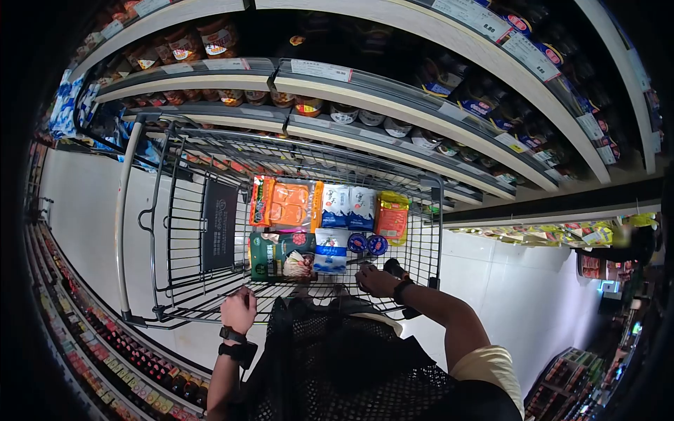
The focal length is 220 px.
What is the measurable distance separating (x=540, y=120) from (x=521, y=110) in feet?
0.181

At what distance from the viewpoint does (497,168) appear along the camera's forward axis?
55.7cm

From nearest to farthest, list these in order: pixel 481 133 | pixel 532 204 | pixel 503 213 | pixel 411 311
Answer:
pixel 481 133, pixel 411 311, pixel 532 204, pixel 503 213

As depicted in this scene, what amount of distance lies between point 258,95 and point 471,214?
1004 mm

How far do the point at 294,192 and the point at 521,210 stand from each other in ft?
2.749

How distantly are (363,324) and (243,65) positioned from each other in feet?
1.875

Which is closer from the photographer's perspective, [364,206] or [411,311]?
[411,311]

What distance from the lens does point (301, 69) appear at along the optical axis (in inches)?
12.02

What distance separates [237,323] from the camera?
0.365m

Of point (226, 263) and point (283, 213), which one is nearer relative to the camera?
point (226, 263)

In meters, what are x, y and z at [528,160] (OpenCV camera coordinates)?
(0.443, -0.138, 0.389)

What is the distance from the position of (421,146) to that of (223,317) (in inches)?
25.04

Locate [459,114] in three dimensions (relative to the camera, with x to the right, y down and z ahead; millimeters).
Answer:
(211, -198, 347)

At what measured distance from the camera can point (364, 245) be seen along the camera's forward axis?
0.686 m

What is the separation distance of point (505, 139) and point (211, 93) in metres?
0.751

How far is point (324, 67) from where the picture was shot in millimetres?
297

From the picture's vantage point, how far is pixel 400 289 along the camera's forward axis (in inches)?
18.95

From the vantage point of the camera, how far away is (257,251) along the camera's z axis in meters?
0.717

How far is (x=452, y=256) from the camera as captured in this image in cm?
128.9

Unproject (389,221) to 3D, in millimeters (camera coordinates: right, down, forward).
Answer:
(134, 21, 749)

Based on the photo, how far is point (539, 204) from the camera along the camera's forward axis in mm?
527

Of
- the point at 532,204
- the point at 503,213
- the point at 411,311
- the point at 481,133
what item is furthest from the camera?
the point at 503,213
